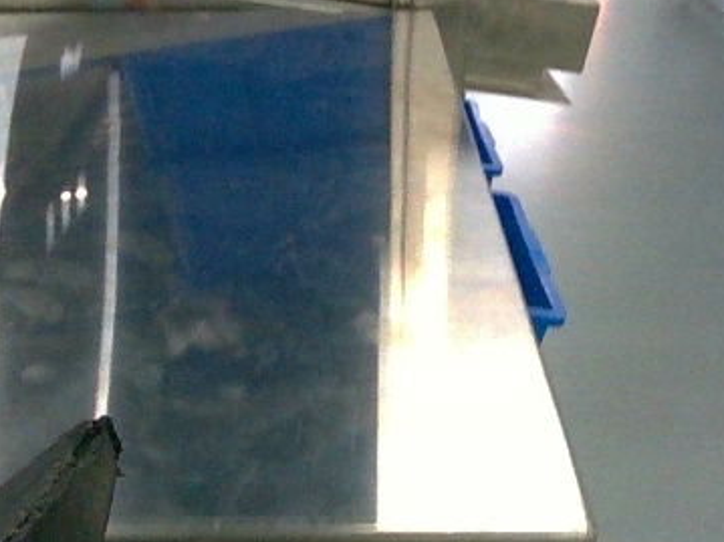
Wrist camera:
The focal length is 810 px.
Question: How far is the point at (452,516) from the point at (158,317)?
(A) 0.140 meters
(B) 0.064 meters
Answer: A

Question: Need depth of the point at (448,391) from the camera.
(A) 0.378 meters
(B) 0.539 meters
(C) 0.769 meters
(D) 0.266 meters
Answer: D

Question: Which sits in front relative to the camera, the point at (452,516) or the point at (158,317)?
(A) the point at (452,516)
(B) the point at (158,317)
Answer: A

Question: From the camera's point of view, how much farther is the point at (489,357) than the point at (228,518)?
(A) 0.136 meters
(B) 0.206 meters
(C) 0.090 meters
(D) 0.060 meters
Answer: D

